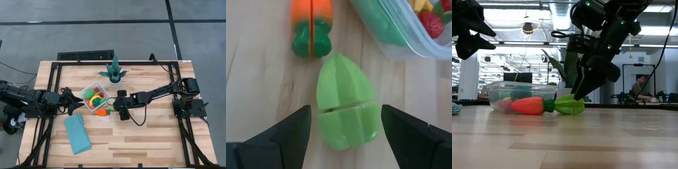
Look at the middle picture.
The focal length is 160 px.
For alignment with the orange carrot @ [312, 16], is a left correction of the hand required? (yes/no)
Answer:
yes
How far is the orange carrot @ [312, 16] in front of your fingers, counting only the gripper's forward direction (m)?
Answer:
about 0.042 meters
